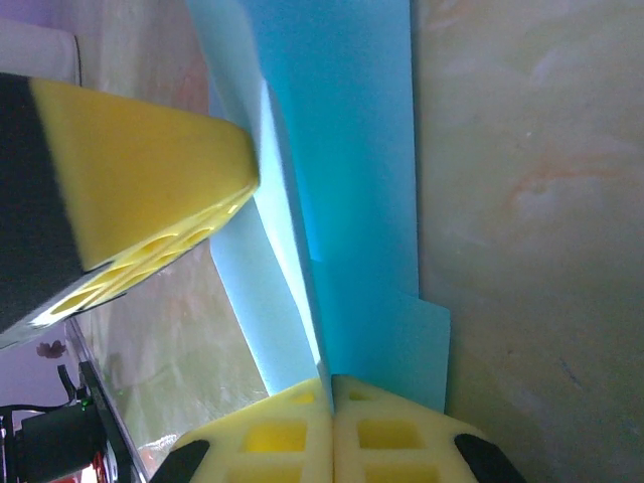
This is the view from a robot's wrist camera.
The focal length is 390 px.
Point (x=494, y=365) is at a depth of 6.9 centimetres.
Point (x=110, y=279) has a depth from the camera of 8.8 centimetres.
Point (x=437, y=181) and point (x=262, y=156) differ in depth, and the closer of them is point (x=437, y=181).
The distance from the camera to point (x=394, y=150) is 8.1 centimetres.
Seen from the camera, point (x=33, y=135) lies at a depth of 6.8 centimetres.
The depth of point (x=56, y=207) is 6.9 centimetres.
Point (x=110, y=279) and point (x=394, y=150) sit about 6.9 centimetres from each other.
